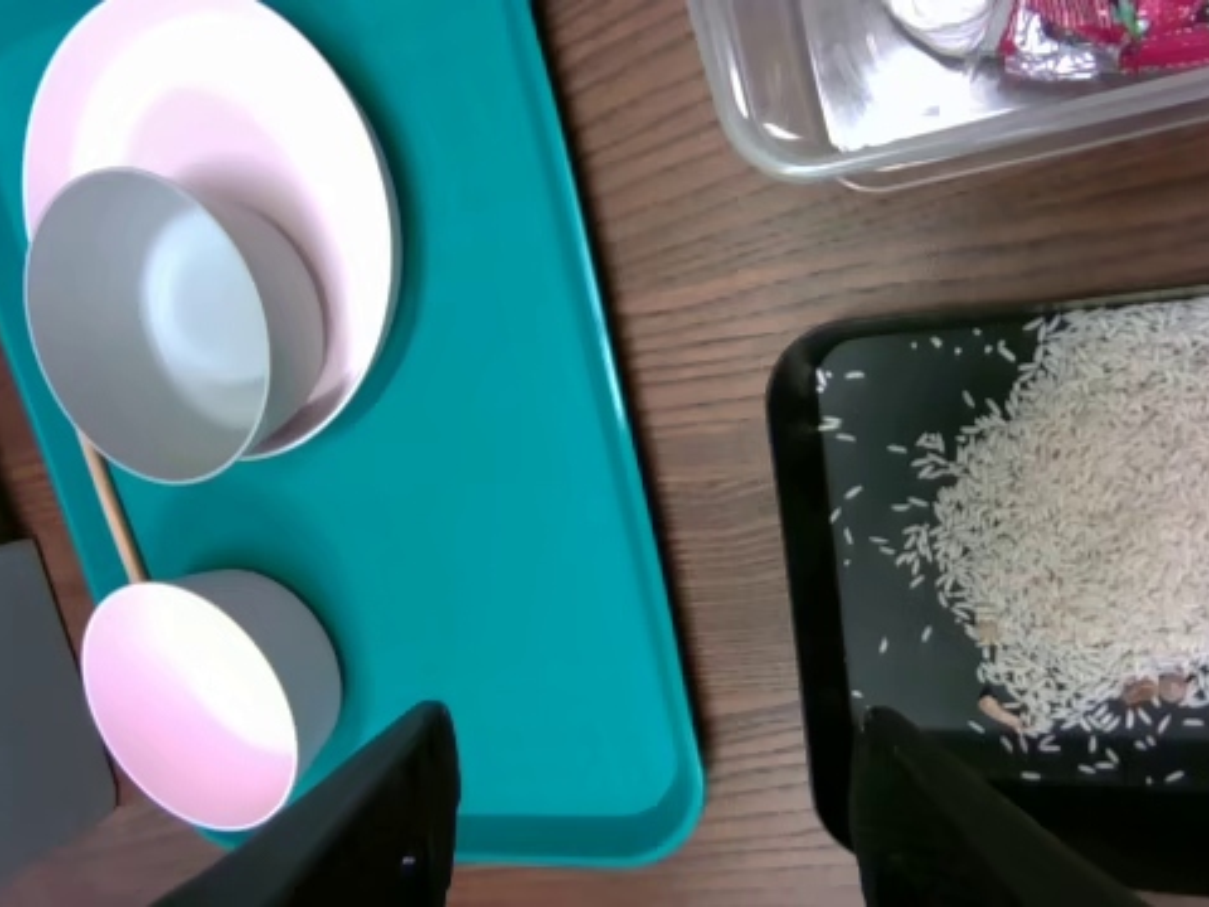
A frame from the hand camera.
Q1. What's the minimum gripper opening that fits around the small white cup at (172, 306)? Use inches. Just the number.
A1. 4.8

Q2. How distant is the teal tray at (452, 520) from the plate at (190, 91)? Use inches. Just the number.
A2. 8.1

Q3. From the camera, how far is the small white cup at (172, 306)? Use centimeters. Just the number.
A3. 35.8

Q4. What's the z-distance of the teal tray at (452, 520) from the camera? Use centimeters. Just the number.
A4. 34.7

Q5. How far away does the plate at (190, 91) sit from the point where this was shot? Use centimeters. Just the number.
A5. 33.1

